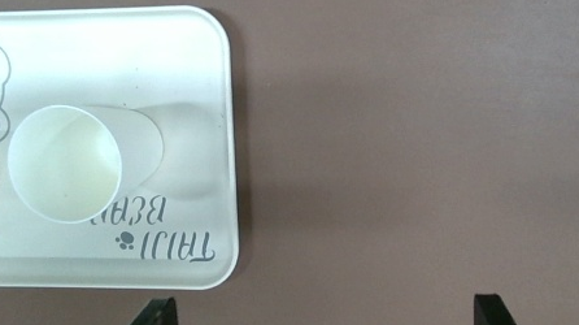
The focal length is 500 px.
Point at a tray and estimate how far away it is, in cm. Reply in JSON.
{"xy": [221, 146], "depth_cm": 39.3}
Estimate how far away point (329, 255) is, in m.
0.398
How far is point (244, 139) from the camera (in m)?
0.394
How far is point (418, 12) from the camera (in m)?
0.374
